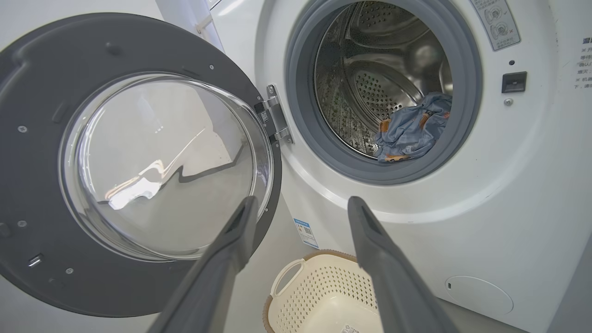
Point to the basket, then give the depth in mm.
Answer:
[319,286], 522 mm

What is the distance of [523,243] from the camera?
285 mm

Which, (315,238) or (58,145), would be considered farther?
(315,238)

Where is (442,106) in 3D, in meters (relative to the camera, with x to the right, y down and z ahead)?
(0.272, -0.112, 0.415)

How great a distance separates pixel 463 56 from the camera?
0.24m

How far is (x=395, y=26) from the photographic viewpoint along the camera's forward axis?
19.24 inches

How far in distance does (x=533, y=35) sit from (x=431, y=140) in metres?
0.23

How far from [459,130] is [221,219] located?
0.40 meters

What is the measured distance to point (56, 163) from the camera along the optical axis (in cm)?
23.2

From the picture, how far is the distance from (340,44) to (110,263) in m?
0.62

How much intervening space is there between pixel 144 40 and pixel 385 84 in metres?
0.52

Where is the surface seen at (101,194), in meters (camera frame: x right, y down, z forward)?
(-0.242, 0.034, 0.271)

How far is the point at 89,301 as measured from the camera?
0.25 metres

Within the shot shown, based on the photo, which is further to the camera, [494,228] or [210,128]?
[210,128]

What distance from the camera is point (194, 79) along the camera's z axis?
346mm

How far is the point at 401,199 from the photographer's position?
40.2 centimetres

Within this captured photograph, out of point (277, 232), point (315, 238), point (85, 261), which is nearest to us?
point (85, 261)

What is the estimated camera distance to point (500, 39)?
216mm
